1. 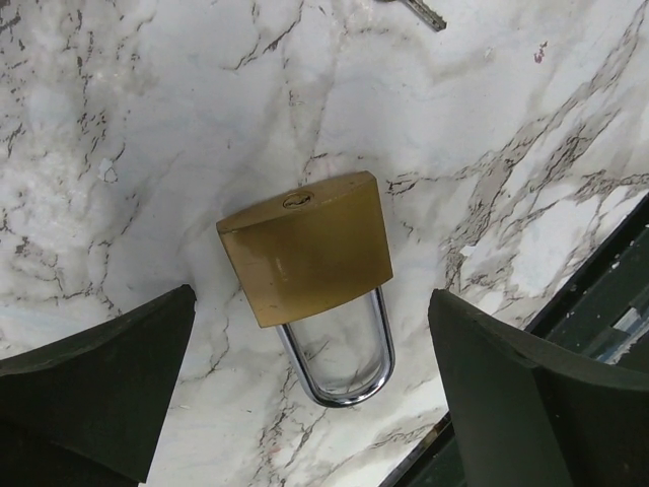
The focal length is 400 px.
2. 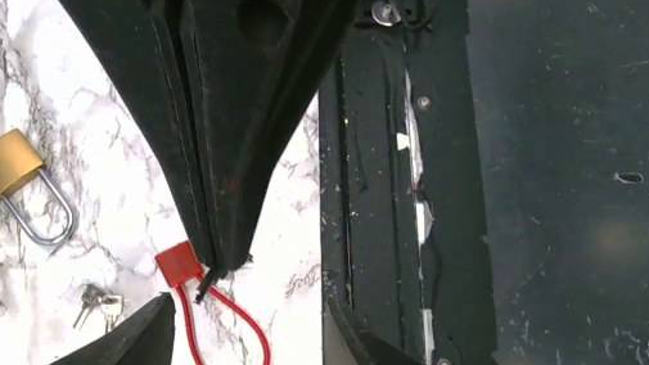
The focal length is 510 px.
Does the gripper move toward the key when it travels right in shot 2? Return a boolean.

false

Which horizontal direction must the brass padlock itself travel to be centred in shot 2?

right

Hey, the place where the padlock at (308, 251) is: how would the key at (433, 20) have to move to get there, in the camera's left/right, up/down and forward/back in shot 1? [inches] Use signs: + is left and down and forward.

[1.6, 3.0, 0.3]

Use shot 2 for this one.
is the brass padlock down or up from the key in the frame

up

